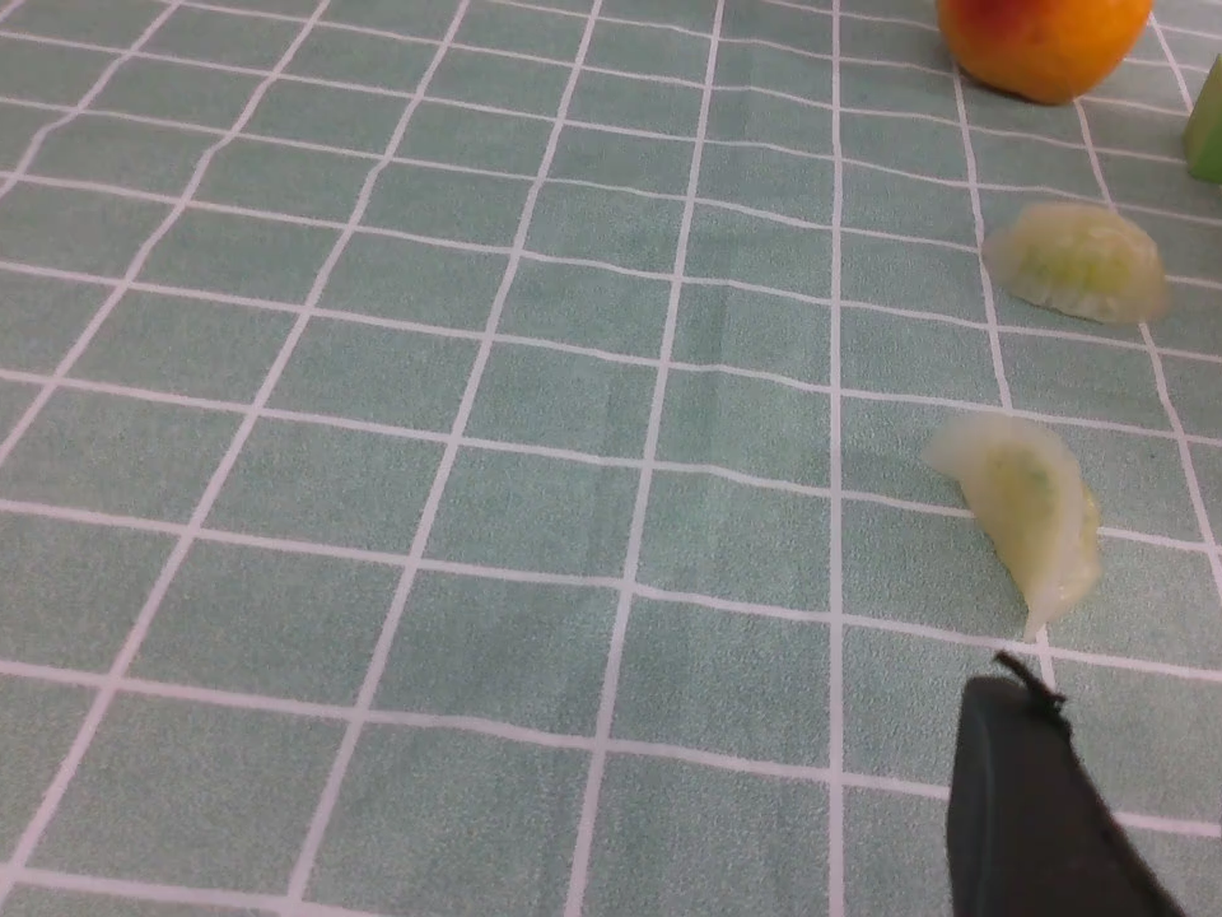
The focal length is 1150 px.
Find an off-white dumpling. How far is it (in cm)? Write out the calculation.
Position in the image: (1002, 454)
Endpoints: (986, 533), (1082, 478)
Size in the image = √((1082 - 986)² + (533 - 478)²) = 111 px
Physical size ≈ 2.6 cm
Depth = focal length · physical size / size in the image = 1150 · 2.6 / 111 = 26.9 cm
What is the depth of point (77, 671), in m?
0.228
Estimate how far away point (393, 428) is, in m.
0.287
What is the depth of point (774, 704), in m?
0.246
